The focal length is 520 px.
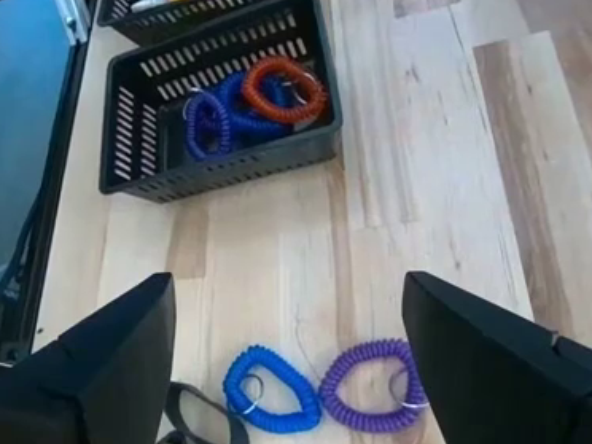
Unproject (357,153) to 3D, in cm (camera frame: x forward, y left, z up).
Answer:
(33.2, -3.8, 4.4)

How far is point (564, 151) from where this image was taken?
294mm

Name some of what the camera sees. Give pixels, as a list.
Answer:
- black mesh tray (210, 113)

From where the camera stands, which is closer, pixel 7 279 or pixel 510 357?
pixel 510 357

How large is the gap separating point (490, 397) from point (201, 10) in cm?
36.1

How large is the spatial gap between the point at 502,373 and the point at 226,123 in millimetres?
289

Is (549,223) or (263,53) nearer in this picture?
(549,223)

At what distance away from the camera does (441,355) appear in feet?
0.30

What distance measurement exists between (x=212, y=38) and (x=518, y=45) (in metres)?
0.20

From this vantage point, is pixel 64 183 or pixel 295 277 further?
pixel 64 183

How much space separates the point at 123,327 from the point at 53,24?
224.9 cm

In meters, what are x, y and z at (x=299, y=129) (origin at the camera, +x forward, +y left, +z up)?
(0.358, -0.002, 0.064)

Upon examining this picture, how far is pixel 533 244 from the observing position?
0.28 metres

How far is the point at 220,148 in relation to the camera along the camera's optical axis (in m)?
0.35

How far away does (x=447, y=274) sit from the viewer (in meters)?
0.29

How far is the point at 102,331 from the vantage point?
74mm

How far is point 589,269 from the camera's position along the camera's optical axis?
0.27m

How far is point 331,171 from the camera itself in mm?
333
